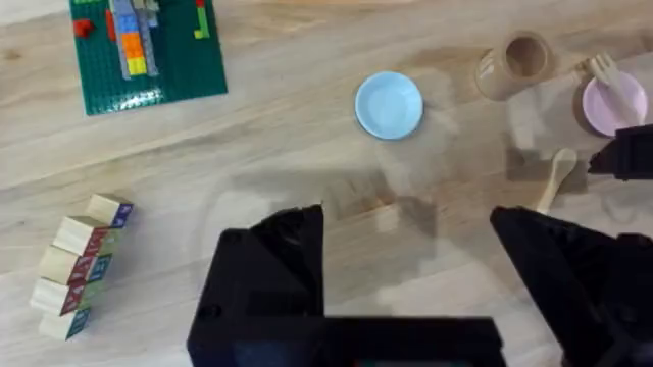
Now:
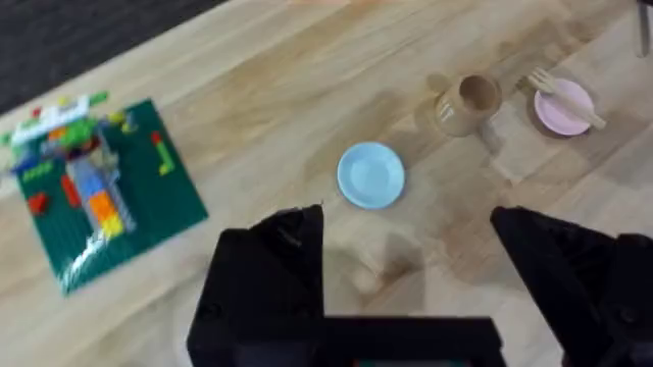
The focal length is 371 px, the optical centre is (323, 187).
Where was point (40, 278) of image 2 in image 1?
[70, 93]
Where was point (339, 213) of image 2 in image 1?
[346, 130]
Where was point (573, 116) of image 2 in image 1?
[619, 117]
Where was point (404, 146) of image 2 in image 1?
[432, 89]
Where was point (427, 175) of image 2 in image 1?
[443, 124]
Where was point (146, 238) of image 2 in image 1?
[167, 90]
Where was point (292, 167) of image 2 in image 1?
[317, 72]
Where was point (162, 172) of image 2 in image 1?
[197, 36]
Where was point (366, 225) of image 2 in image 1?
[367, 151]
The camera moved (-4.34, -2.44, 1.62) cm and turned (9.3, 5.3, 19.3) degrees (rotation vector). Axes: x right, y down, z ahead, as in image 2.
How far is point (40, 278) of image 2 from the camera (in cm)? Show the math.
Match in image 1: (70, 93)
Lens distortion: small
Without the rotation = (70, 93) rotated by (-9.3, -5.3, -19.3) degrees = (11, 249)
Disparity in x = 11 - 40 = -29 px
Pixels from centre = 11 - 323 = -312 px
Depth = (focal length * move right - pixels from centre * move ahead) / disparity = (371 * (-4.34) - (-312) * 1.62) / (-29) = (-1610.14 - (-505.44)) / (-29) = -1104.7 / (-29) = 38.1 cm
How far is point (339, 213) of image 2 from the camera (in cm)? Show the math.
Match in image 1: (346, 130)
Lens distortion: small
Without the rotation = (346, 130) rotated by (-9.3, -5.3, -19.3) degrees = (302, 191)
Disparity in x = 302 - 339 = -37 px
Pixels from centre = 302 - 323 = -21 px
Depth = (focal length * move right - pixels from centre * move ahead) / disparity = (371 * (-4.34) - (-21) * 1.62) / (-37) = (-1610.14 - (-34.02)) / (-37) = -1576.12 / (-37) = 42.6 cm
